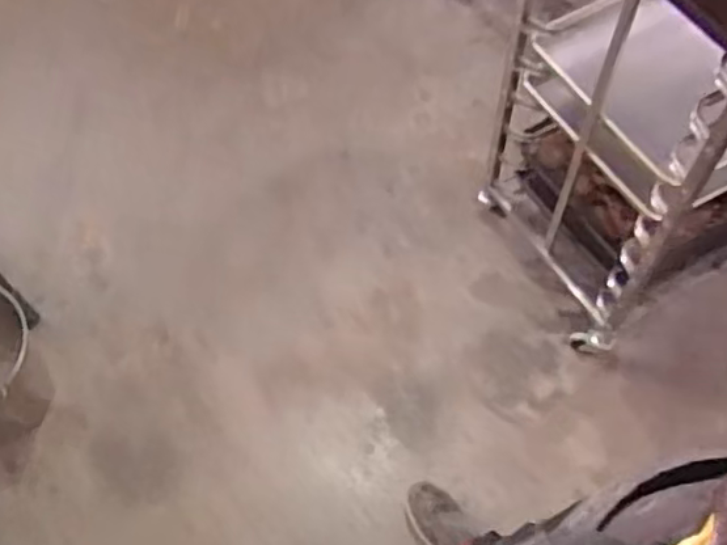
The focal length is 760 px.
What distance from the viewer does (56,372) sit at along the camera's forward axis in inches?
69.53

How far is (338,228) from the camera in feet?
5.951

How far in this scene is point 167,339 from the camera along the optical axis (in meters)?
1.763

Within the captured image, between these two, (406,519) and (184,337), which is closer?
(406,519)

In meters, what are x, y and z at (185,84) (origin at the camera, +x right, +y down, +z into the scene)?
(-0.475, -0.501, 1.995)

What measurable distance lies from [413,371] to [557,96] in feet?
2.220

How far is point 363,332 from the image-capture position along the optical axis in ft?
5.841

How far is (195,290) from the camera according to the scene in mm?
1791

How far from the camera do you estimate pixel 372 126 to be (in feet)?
6.788

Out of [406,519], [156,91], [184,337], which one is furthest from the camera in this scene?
[156,91]

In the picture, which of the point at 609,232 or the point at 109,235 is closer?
the point at 609,232

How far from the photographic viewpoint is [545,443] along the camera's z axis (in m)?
1.661

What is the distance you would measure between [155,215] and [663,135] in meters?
1.288

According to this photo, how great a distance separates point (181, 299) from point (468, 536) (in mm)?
835

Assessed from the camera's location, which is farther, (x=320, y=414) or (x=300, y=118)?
(x=300, y=118)

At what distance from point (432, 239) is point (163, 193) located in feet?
2.488

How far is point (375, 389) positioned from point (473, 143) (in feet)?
2.459

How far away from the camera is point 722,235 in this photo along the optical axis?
1.700m

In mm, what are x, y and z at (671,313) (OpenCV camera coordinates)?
(710, 95, 1797)

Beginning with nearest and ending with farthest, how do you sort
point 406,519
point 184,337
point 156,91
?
point 406,519 → point 184,337 → point 156,91

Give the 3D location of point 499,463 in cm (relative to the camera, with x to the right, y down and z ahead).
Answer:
(29.3, 41.1, 165.5)

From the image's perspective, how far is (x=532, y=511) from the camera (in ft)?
5.496

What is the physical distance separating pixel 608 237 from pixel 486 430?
48.4 centimetres
